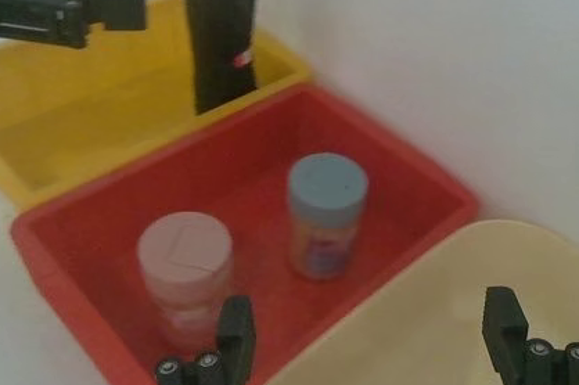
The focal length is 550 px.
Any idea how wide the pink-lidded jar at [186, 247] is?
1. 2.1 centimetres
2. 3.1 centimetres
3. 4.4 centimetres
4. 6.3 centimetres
3
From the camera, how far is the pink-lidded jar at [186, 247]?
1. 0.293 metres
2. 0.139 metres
1
